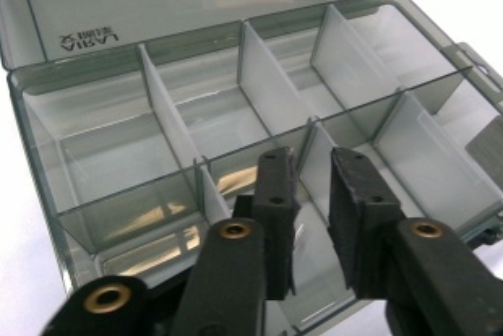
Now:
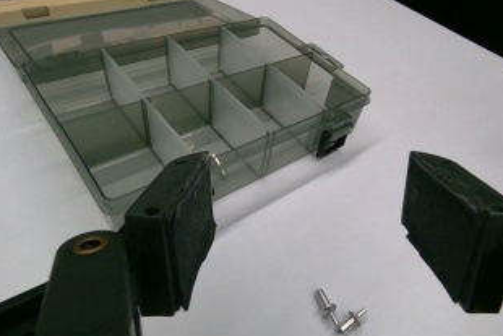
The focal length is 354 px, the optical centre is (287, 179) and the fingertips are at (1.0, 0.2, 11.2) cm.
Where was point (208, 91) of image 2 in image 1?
[303, 135]
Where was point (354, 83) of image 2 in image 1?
out of view
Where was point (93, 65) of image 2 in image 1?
[125, 67]
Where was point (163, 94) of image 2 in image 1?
[231, 151]
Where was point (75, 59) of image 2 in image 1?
[101, 50]
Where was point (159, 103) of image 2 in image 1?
[224, 161]
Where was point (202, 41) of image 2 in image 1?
[296, 25]
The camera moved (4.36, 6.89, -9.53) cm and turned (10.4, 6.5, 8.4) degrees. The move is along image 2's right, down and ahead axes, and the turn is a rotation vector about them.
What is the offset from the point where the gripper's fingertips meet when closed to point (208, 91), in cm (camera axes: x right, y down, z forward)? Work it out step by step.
In image 1: (303, 135)
Lens distortion: small
Corrected for the turn = (303, 135) rotated by (-10.4, -6.5, -8.4) degrees = (261, 200)
Shift in y = 200 − 91 = 109 px
Pixels from centre = 200 − 179 = 21 px
Depth = (focal length × move down − pixels from centre × move ahead) ÷ shift = (354 × 6.89 − 21 × (-9.53)) ÷ 109 = (2439.06 − (-200.13)) ÷ 109 = 2639.19 ÷ 109 = 24.2 cm
Right of the camera = (x − centre x) × depth ÷ focal length = (208 − 287) × 24.2 ÷ 354 = -5.4 cm
Down from the camera = (y − centre y) × depth ÷ focal length = (91 − 179) × 24.2 ÷ 354 = -6.0 cm
Offset = (right, down, depth) − fingertips = (-5.4, -6.0, 24.2) − (1.0, 0.2, 11.2) = (-6.4, -6.2, 13.0) cm
Would closing now pinch that exact spot? no
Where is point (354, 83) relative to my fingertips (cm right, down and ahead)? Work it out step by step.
In image 1: out of view, so can't triangulate
Depth ≈ 26.8 cm
Right of the camera = (x − centre x) × depth ÷ focal length = (354 − 287) × 26.8 ÷ 354 = 5.1 cm
Down from the camera = (y − centre y) × depth ÷ focal length = (83 − 179) × 26.8 ÷ 354 = -7.3 cm
Offset = (right, down, depth) − fingertips = (5.1, -7.3, 26.8) − (1.0, 0.2, 11.2) = (4.1, -7.5, 15.6) cm
Would closing now pinch that exact spot? no
